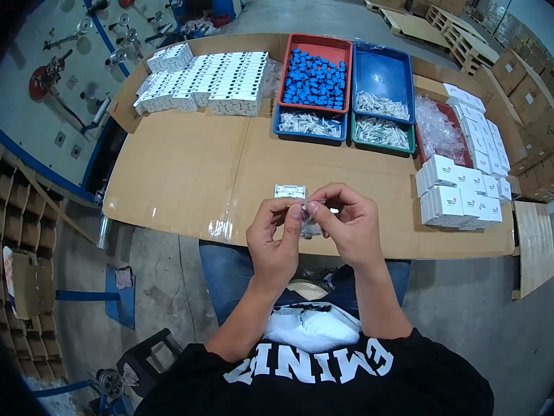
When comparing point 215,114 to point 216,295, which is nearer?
point 216,295

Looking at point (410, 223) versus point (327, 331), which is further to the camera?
point (410, 223)

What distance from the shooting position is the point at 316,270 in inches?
49.82

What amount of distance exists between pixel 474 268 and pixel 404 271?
4.258ft

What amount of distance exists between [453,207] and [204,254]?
2.456 feet

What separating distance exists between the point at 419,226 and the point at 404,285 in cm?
19.1

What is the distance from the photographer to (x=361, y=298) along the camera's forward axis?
1.022 feet

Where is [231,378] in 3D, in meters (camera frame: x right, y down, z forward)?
(-0.081, 0.275, 0.256)

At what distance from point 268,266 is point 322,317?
0.724 feet

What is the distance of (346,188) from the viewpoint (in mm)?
259

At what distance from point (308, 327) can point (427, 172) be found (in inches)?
21.67

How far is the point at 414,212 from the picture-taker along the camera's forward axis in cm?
56.8

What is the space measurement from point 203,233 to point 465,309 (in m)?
1.836

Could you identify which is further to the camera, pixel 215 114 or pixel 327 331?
pixel 215 114

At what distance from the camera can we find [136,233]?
1377mm

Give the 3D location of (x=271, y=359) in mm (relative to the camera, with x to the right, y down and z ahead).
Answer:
(-13, 237, 272)

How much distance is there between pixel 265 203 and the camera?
0.861 ft

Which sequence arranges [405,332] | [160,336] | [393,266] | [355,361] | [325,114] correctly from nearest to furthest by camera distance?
[355,361], [405,332], [393,266], [325,114], [160,336]

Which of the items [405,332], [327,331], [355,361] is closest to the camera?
[355,361]

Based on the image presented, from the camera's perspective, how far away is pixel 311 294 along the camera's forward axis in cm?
60.1

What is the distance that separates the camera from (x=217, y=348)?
12.49 inches

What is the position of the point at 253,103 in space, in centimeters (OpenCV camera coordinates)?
(-8.3, -34.5, 64.1)

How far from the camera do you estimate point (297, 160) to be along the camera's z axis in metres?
0.648
